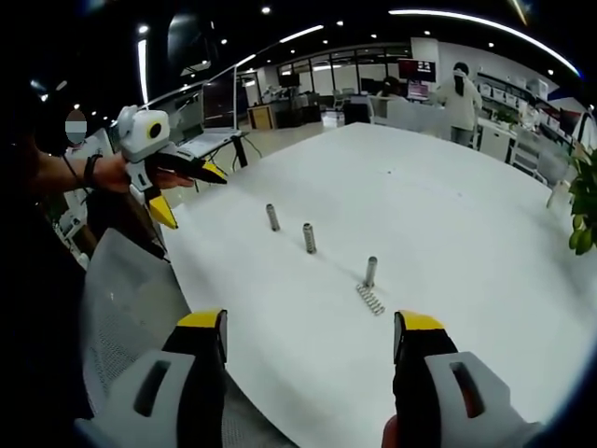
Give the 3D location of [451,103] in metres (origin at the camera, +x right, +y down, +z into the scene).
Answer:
(1.670, -1.439, 1.465)

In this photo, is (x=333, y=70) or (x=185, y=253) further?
(x=333, y=70)

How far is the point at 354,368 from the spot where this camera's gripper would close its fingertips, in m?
0.129

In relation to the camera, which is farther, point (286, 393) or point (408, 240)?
point (408, 240)

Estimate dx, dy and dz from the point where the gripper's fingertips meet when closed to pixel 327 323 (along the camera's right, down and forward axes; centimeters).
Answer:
(2.5, 6.3, 11.1)

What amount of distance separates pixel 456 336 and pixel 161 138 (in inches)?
19.60

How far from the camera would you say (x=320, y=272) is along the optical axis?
302mm

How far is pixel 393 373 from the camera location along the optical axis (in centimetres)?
16.7

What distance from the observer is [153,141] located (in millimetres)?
199

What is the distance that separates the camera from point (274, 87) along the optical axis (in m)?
4.762

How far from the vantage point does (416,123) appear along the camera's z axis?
101.4cm

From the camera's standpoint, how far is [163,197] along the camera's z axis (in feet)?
0.649

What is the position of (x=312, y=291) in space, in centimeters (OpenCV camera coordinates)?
(0.9, 9.2, 27.7)

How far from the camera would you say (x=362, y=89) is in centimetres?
417.8

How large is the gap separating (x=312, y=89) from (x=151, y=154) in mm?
6269

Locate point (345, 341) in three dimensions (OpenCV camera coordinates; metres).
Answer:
(0.049, 0.140, 0.213)

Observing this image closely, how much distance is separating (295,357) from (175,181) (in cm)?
30.6

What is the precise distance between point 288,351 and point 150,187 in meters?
0.273

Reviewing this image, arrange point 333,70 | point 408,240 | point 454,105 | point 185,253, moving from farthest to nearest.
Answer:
point 333,70
point 454,105
point 185,253
point 408,240

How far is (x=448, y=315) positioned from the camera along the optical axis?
202mm

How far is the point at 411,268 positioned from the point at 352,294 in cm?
10.7

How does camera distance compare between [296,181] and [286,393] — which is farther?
[296,181]

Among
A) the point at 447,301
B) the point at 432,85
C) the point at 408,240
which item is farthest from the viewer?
the point at 432,85

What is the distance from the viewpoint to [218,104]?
1.882ft

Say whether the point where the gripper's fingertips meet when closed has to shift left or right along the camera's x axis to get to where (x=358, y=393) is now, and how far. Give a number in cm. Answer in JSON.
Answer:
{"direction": "right", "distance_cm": 5.5}

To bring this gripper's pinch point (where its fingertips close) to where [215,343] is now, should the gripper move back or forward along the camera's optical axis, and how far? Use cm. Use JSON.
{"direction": "back", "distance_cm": 6.5}

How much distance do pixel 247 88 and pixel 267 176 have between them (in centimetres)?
610.4
